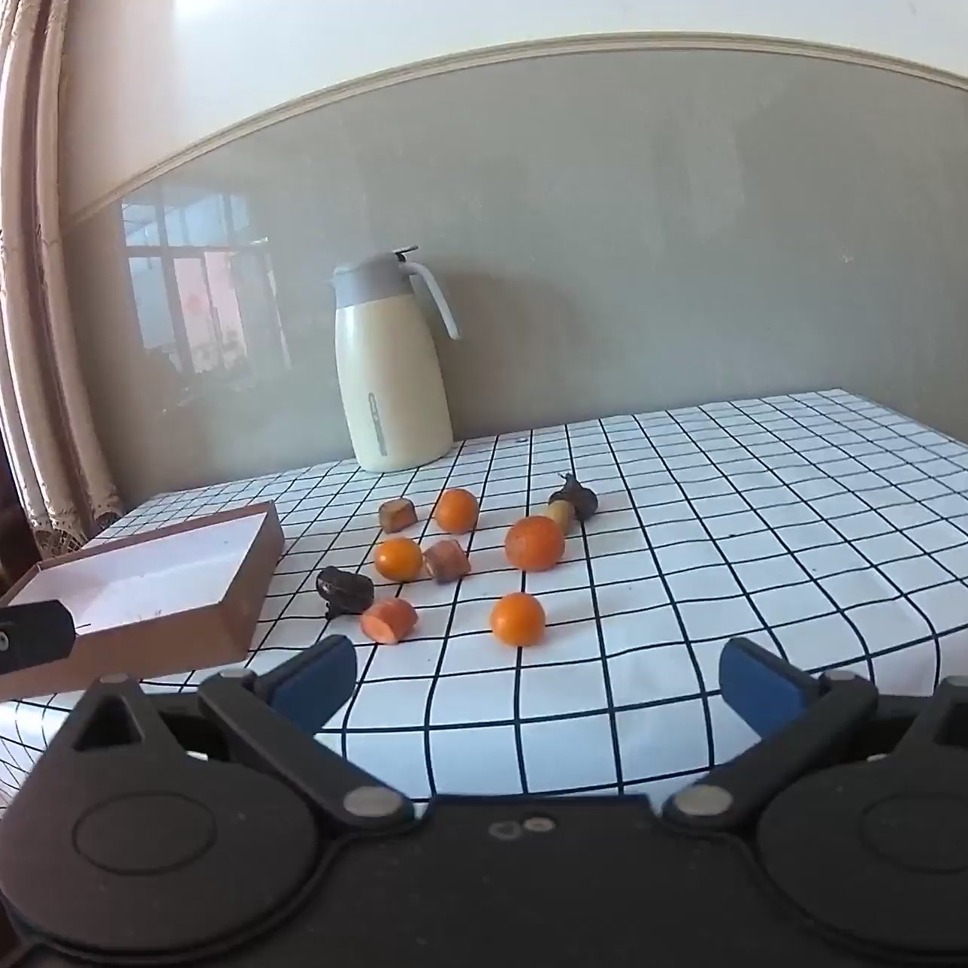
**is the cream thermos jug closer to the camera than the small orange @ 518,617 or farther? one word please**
farther

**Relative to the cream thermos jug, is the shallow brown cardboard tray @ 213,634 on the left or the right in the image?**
left

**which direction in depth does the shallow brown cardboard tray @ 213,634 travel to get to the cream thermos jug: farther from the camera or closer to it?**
farther

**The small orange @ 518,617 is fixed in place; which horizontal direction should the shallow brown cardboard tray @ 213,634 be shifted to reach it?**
right

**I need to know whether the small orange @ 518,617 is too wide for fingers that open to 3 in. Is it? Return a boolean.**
False

